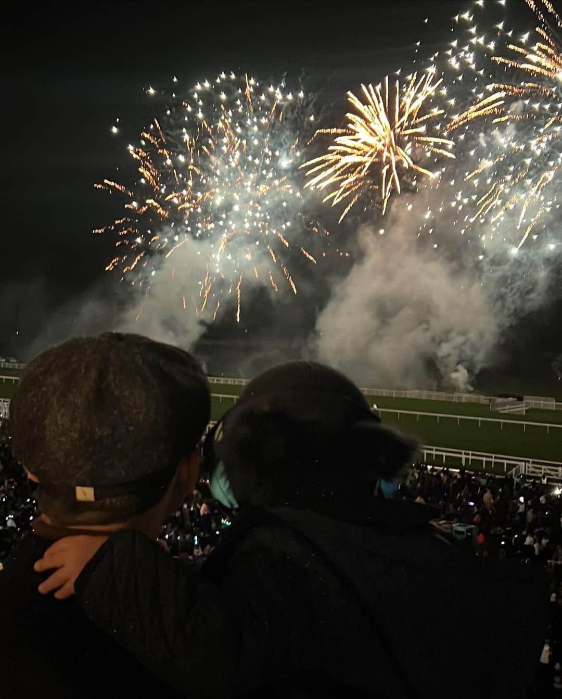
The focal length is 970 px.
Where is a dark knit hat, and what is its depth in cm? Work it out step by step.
Position in the image: (304, 435)
Edges: (205, 445), (415, 441)
Size in pixels = √((415 - 205)² + (445 - 441)²) = 210 px
True size ≈ 24.0 cm
Depth = focal length × true size / size in pixels = 970 × 24.0 / 210 = 110.9 cm
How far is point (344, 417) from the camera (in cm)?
112.2
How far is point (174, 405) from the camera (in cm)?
102.8
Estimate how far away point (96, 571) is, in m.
0.943
